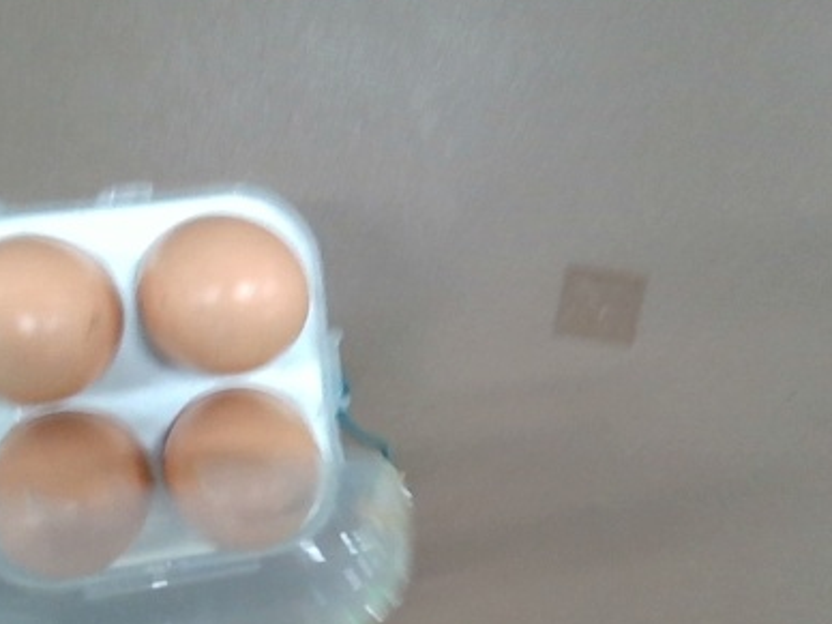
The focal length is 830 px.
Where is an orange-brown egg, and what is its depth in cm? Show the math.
Location: (69, 479)
Edges: (67, 412), (67, 577)
Apparent span = 577 - 412 = 165 px
Physical span ≈ 4.2 cm
Depth = focal length · physical span / apparent span = 830 · 4.2 / 165 = 21.1 cm
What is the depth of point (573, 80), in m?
0.258
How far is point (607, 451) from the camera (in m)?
0.291
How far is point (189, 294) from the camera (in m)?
0.196
